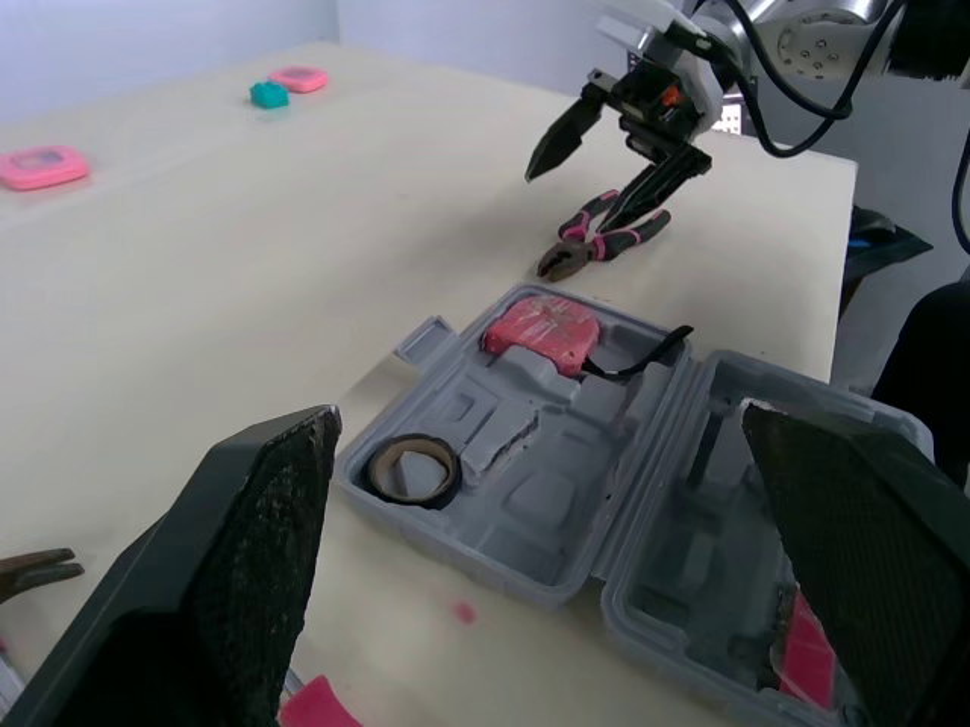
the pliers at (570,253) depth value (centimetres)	44.0
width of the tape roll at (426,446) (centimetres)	4.5
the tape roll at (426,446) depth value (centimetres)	29.3
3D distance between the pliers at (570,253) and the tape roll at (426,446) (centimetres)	21.2
